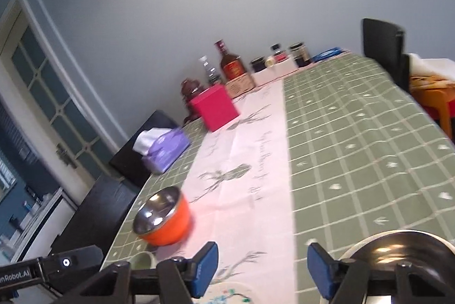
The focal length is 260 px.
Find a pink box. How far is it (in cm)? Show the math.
Pixel: (216, 109)
Endpoints: (201, 116), (230, 98)
Apparent size = √((230 − 201)² + (116 − 98)²) = 34 px
Real size ≈ 11.3 cm
Depth = focal length × real size / apparent size = 260 × 11.3 / 34 = 86.4 cm
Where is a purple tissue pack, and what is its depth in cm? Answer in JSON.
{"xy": [170, 145], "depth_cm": 80.9}
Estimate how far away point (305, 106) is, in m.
0.68
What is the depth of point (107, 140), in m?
1.35
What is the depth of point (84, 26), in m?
0.92
